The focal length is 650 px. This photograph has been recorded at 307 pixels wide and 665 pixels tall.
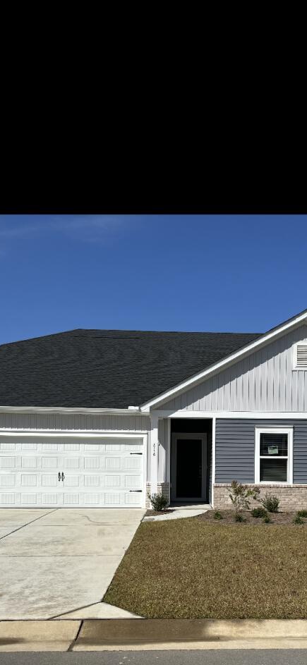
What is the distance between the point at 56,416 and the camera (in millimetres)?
20871

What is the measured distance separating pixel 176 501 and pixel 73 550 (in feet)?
31.3

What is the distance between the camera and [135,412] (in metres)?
20.5

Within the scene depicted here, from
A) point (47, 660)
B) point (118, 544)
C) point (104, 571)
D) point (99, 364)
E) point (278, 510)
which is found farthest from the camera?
point (99, 364)

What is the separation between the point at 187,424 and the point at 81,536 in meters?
8.21

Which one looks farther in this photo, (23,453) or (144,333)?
(144,333)

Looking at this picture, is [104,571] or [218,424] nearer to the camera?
[104,571]

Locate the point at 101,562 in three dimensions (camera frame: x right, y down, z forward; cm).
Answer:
(-91, 389, 1059)

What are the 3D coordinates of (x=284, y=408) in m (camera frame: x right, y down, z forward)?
(4.00, 2.29, 19.42)

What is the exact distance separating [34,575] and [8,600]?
1.52 meters

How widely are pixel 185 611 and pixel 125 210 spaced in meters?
5.16

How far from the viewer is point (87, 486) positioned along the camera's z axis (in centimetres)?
2025

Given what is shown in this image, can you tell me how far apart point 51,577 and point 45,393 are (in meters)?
12.8

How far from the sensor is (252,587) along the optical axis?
8.48 meters

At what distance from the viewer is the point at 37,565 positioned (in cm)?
1037

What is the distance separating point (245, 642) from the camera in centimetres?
620

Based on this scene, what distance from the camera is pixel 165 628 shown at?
6684 millimetres

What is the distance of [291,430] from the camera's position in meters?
19.2

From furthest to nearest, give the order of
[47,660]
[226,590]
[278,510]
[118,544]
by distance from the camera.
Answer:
[278,510], [118,544], [226,590], [47,660]

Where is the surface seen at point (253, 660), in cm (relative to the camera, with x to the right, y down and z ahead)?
(94, 309, 564)

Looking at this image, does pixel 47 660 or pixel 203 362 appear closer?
pixel 47 660

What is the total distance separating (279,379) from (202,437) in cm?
336

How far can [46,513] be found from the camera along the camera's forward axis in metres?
18.5
